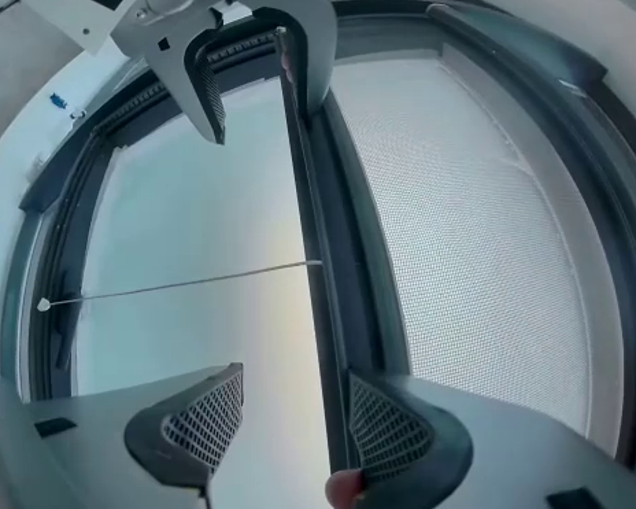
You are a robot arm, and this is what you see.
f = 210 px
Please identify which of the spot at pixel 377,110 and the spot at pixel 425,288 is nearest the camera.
the spot at pixel 425,288
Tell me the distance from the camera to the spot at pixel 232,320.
7.6 in
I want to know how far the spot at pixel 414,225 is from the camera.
8.1 in
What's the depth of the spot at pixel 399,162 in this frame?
9.2 in
